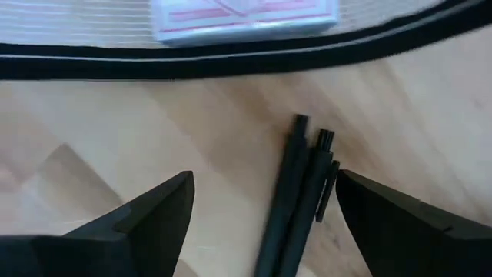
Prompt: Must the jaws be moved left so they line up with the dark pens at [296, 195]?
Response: No.

